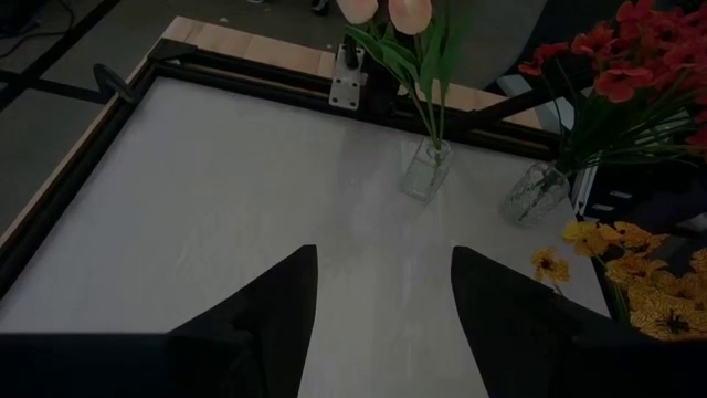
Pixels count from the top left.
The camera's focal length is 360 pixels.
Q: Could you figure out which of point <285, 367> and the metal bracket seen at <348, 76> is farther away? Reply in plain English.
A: The metal bracket seen at <348, 76> is deeper.
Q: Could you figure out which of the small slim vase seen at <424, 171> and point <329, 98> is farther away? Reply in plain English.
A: Point <329, 98> is deeper.
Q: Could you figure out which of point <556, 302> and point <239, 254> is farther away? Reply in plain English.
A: Point <239, 254> is deeper.
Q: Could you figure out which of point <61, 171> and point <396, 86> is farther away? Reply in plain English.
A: Point <396, 86> is deeper.
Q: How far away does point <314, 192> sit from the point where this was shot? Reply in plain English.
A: Close to 0.518 m.
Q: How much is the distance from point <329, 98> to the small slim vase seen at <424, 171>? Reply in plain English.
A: approx 0.219 m
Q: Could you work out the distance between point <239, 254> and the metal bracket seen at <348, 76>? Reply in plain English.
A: Roughly 0.387 m in a straight line.
